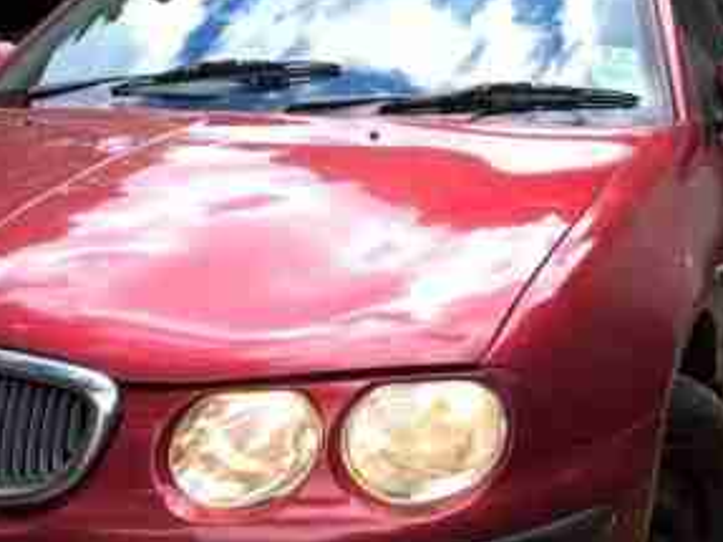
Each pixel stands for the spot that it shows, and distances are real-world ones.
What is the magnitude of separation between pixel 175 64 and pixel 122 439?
4.61 ft

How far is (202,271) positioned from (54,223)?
302 mm

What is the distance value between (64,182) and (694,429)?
1081 millimetres

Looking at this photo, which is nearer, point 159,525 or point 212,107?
point 159,525

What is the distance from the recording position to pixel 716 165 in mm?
3022

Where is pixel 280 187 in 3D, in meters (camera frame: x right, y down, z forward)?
(-0.13, -0.13, 2.35)

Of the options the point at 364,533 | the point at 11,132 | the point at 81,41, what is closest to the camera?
the point at 364,533

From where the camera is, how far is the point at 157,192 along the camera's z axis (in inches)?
91.9

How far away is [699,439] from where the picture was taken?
2437 millimetres

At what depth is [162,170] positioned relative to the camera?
2.45 m

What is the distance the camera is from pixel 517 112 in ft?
9.17

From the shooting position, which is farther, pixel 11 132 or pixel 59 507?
pixel 11 132

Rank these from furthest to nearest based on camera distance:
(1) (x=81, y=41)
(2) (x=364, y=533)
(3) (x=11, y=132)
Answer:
(1) (x=81, y=41)
(3) (x=11, y=132)
(2) (x=364, y=533)

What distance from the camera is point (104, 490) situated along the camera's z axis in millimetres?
1814

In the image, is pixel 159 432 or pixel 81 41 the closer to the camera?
pixel 159 432

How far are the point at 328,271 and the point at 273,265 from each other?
8 cm

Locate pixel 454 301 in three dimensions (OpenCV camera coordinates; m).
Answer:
(0.12, 0.04, 1.97)

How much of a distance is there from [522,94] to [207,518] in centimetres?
129

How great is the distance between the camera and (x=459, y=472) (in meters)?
1.86

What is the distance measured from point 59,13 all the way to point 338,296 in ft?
5.94

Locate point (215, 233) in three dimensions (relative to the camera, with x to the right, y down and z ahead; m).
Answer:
(-0.21, -0.05, 2.17)

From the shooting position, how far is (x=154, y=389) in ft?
6.05

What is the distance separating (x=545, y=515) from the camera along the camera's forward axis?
74.8 inches
